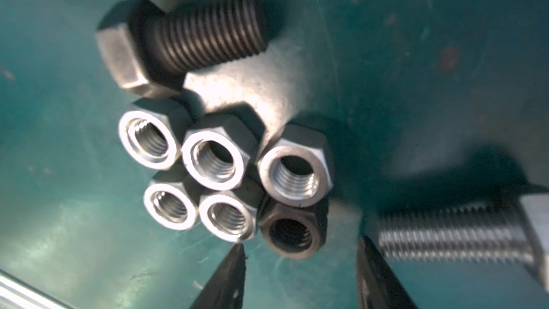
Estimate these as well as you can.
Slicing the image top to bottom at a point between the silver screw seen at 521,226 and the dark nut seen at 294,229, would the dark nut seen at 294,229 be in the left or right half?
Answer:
Left.
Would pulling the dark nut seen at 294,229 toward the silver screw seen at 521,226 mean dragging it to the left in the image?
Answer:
No.
